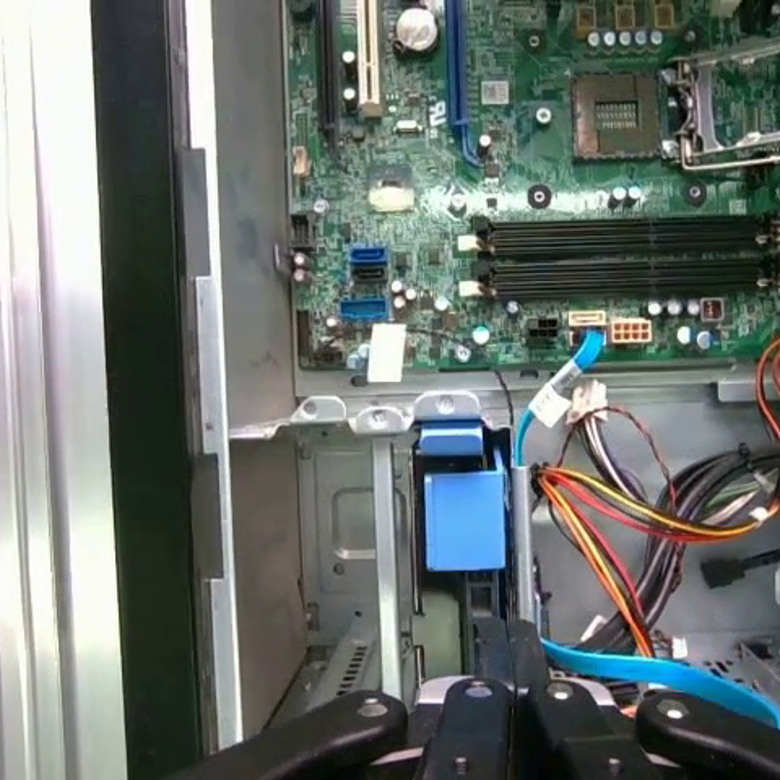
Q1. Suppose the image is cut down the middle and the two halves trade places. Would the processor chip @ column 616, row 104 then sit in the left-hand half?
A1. yes

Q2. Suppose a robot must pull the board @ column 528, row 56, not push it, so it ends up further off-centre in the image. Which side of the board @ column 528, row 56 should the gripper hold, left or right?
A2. right

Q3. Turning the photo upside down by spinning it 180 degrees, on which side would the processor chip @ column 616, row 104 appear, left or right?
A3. left

